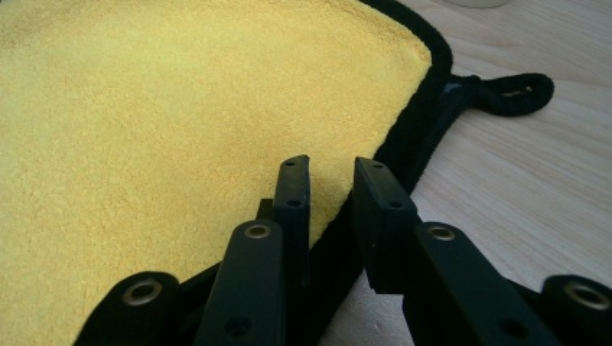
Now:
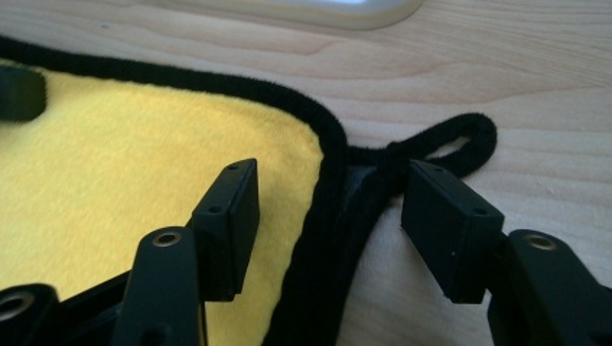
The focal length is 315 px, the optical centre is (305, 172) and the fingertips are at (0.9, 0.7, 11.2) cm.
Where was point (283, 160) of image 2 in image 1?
[395, 61]
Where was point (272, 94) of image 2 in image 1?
[399, 11]
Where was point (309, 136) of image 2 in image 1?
[423, 49]
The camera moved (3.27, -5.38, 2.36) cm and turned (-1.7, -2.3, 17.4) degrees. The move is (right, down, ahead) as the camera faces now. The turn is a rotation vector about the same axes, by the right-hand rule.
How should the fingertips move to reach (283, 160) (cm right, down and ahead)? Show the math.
In image 1: (395, 61)
Lens distortion: small
Without the rotation = (395, 61) rotated by (1.7, 2.3, -17.4) degrees = (370, 25)
Shift in y = 25 - 160 = -135 px
Pixels from centre = 25 - 172 = -147 px
Depth = (focal length * move down - pixels from centre * move ahead) / shift = (315 * (-5.38) - (-147) * 2.36) / (-135) = (-1694.7 - (-346.92)) / (-135) = -1347.78 / (-135) = 10.0 cm
Right of the camera = (x - centre x) * depth / focal length = (283 - 305) * 10.0 / 315 = -0.7 cm
Down from the camera = (y - centre y) * depth / focal length = (160 - 172) * 10.0 / 315 = -0.4 cm
Offset = (right, down, depth) - fingertips = (-0.7, -0.4, 10.0) - (0.9, 0.7, 11.2) = (-1.6, -1.1, -1.2) cm
Between the fingers? maybe
